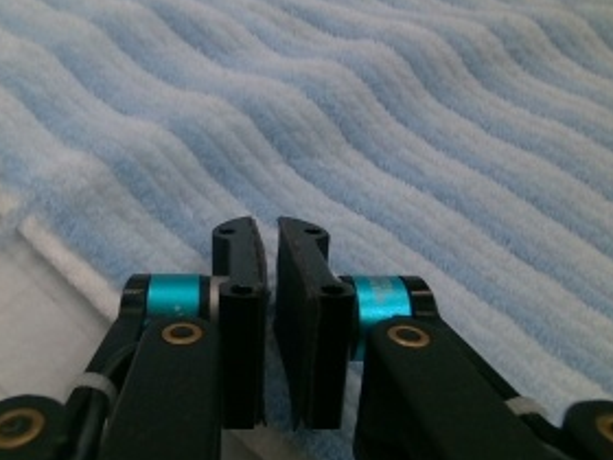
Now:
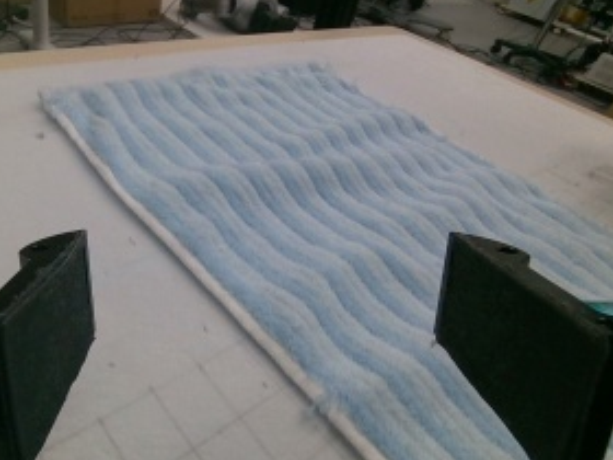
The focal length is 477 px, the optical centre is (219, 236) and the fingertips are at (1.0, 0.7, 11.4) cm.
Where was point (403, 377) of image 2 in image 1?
[141, 160]
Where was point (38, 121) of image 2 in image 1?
out of view
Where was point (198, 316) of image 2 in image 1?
out of view
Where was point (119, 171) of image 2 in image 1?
out of view
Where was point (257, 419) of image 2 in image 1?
out of view
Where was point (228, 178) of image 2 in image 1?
out of view
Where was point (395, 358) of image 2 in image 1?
[136, 133]
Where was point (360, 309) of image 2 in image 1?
[110, 86]
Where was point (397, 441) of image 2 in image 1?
[120, 249]
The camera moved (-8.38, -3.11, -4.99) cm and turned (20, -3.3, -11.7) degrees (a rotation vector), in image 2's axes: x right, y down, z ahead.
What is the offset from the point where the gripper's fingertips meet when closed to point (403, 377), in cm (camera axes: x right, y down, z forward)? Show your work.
In image 1: (141, 160)
Lens distortion: small
With the camera's turn undone = (141, 160) rotated by (-20, 3.3, 11.7) degrees = (169, 316)
Parallax in x = 169 − 403 = -234 px
Pixels from centre = 169 − 219 = -50 px
Depth = (focal length × move right − pixels from centre × move ahead) ÷ parallax = (477 × (-8.38) − (-50) × (-4.99)) ÷ (-234) = (-3997.26 − 249.5) ÷ (-234) = -4246.76 ÷ (-234) = 18.1 cm
Right of the camera = (x − centre x) × depth ÷ focal length = (403 − 219) × 18.1 ÷ 477 = 7.0 cm
Down from the camera = (y − centre y) × depth ÷ focal length = (377 − 236) × 18.1 ÷ 477 = 5.4 cm
From the fingertips = (right, down, depth) − fingertips = (7.0, 5.4, 18.1) − (1.0, 0.7, 11.4) = (6.0, 4.7, 6.7) cm
Is that point where the fingertips would close? no
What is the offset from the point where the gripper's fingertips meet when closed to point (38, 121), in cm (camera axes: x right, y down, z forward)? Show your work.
In image 1: out of view, so can't triangulate
Depth by eye ≈ 28.5 cm
Right of the camera = (x − centre x) × depth ÷ focal length = (38 − 219) × 28.5 ÷ 477 = -10.8 cm
Down from the camera = (y − centre y) × depth ÷ focal length = (121 − 236) × 28.5 ÷ 477 = -6.9 cm
From the fingertips = (right, down, depth) − fingertips = (-10.8, -6.9, 28.5) − (1.0, 0.7, 11.4) = (-11.8, -7.6, 17.1) cm
Is that point where the fingertips would close? no
